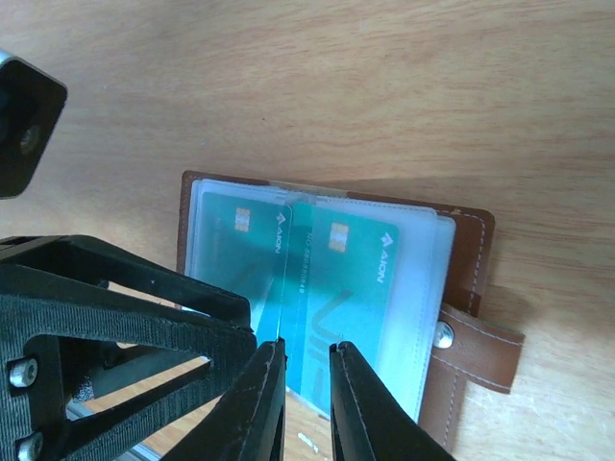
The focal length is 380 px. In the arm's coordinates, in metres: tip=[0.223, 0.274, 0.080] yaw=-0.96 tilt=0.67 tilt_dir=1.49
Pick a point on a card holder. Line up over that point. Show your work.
Card holder: pixel (483, 354)
Where the gripper would land: (380, 314)
Offset right in the picture ~ 0.034 m
Offset up in the picture ~ -0.010 m
Picture right, in the arm's axes = (cos(yaw), sin(yaw)) = (cos(-0.96), sin(-0.96)) = (0.574, -0.819)
Picture up, in the arm's axes = (-sin(yaw), cos(yaw)) = (0.819, 0.574)
Move = offset right * picture right + offset up * picture up = 0.034 * (0.574, -0.819) + (-0.010) * (0.819, 0.574) = (0.011, -0.034) m
New position = tip + move = (0.223, 0.274) + (0.011, -0.034) = (0.234, 0.240) m
Distance to move = sqrt(0.011**2 + (-0.034)**2) = 0.036 m
Lined up to begin with (within 0.02 m)? 0.036 >= 0.02, so no
